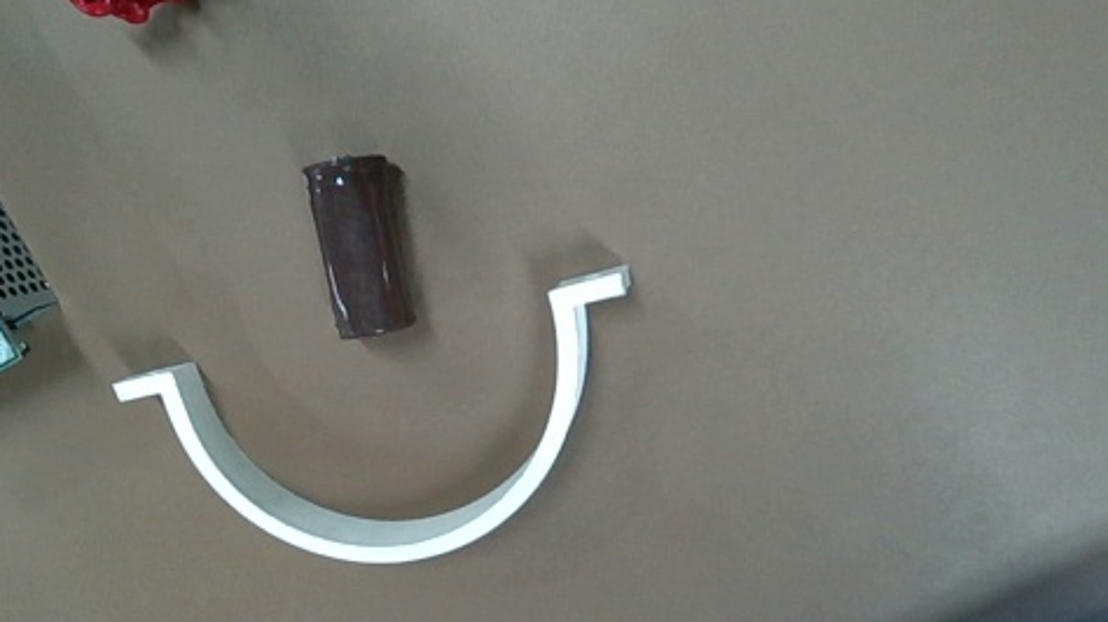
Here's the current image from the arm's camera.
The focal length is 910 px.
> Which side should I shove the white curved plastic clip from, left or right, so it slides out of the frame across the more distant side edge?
left
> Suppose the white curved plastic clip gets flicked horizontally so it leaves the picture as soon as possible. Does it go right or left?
left
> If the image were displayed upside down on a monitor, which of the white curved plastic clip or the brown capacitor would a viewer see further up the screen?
the white curved plastic clip
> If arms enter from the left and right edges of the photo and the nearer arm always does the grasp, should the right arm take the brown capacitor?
no
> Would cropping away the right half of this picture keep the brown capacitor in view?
yes
